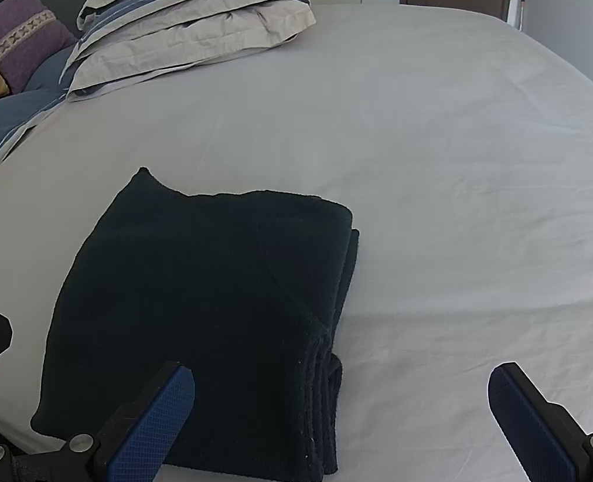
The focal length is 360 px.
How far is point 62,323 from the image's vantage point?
0.871ft

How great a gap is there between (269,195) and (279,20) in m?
0.709

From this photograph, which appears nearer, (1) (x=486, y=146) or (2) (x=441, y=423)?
(2) (x=441, y=423)

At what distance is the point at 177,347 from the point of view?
254 millimetres

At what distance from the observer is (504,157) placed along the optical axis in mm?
479

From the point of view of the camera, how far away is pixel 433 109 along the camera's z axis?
593 mm

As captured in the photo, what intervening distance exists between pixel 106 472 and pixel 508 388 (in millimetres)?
117

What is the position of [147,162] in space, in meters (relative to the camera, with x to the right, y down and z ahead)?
(-0.242, -0.127, 0.541)

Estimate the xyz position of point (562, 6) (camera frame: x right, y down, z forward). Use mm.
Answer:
(2209, -2135, 2012)

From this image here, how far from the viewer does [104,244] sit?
334 mm

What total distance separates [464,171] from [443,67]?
18.07 inches

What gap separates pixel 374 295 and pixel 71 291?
0.943 feet

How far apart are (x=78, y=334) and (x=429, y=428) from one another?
298 millimetres

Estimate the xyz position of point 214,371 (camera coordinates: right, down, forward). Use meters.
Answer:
(-0.059, 0.090, 0.238)

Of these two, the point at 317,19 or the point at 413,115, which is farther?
the point at 317,19

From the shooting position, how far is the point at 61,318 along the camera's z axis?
26.8cm

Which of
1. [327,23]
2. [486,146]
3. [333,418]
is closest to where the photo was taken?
[333,418]

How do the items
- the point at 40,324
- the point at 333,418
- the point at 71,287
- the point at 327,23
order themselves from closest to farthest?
the point at 333,418
the point at 71,287
the point at 40,324
the point at 327,23

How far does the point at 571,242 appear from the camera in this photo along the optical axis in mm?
351

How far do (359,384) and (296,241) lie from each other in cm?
13.3

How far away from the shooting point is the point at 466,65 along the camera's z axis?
0.772 metres

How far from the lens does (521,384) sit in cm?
8.9

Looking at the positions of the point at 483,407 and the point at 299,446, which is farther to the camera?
the point at 483,407
